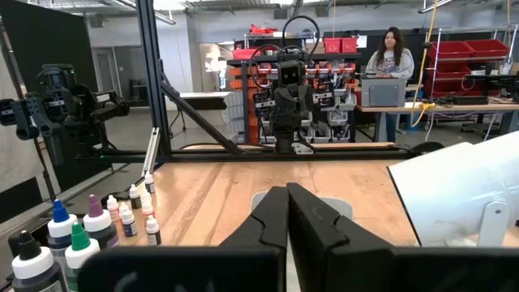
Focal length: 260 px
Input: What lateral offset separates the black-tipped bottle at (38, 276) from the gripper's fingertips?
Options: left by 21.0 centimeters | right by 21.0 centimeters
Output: left by 21.0 centimeters
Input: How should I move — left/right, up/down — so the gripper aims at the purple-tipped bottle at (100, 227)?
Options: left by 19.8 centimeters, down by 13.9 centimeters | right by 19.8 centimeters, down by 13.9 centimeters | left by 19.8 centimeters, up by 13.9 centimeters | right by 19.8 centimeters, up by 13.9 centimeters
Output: left by 19.8 centimeters, down by 13.9 centimeters
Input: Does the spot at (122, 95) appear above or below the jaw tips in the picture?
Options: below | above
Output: above
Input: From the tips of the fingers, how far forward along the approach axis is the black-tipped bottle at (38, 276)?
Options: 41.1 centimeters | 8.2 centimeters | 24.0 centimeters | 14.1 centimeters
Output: 8.2 centimeters
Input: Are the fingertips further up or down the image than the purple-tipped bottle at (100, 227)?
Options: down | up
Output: up
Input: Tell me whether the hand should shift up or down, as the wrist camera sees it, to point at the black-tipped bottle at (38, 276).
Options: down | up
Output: down
